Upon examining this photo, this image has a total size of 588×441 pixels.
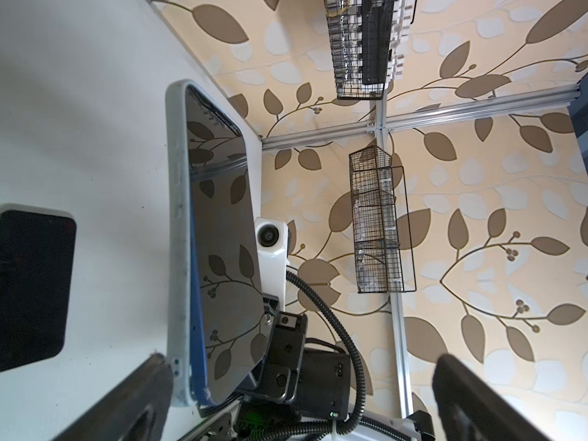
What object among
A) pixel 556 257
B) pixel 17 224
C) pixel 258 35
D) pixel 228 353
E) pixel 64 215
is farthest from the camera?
pixel 556 257

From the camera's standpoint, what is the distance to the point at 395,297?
74.0 centimetres

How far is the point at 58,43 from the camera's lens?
1.116 ft

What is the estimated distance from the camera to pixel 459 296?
718 mm

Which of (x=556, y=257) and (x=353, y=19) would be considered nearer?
(x=353, y=19)

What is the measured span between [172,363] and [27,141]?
33.6 centimetres

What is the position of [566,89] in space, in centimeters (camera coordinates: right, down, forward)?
(76.9, -34.5, 72.0)

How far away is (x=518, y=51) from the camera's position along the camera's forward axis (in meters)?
0.614

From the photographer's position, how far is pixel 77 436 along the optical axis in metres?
0.062

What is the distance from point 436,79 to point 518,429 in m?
0.826

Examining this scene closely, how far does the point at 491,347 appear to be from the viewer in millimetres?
673

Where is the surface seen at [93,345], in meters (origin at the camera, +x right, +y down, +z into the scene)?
(-0.257, 0.149, 0.355)

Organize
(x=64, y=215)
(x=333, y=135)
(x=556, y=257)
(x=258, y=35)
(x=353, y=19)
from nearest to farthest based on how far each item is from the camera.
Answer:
(x=64, y=215), (x=353, y=19), (x=258, y=35), (x=556, y=257), (x=333, y=135)

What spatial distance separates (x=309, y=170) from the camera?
0.945m

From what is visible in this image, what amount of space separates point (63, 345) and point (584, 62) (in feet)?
3.810

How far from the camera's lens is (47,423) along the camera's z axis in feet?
0.997

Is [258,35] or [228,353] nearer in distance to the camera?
[228,353]

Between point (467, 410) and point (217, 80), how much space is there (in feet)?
2.589

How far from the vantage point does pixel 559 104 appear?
741 millimetres

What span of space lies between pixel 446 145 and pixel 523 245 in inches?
13.21

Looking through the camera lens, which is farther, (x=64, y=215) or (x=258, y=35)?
(x=258, y=35)

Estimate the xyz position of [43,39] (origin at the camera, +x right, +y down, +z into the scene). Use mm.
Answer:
(-297, -201, 325)

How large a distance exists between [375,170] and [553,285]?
0.531m
